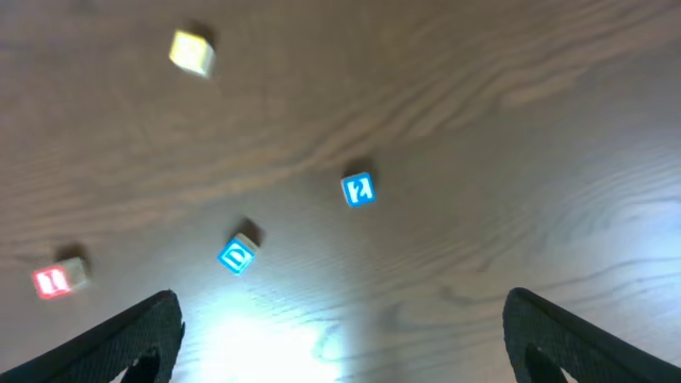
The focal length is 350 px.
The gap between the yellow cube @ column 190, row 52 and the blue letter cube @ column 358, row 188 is 185 mm.
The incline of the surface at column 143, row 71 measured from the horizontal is 0°.
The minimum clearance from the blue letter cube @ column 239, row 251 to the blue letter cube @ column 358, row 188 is 111 mm.
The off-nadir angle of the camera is 6°.
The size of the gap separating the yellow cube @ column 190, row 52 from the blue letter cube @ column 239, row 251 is 176 mm.
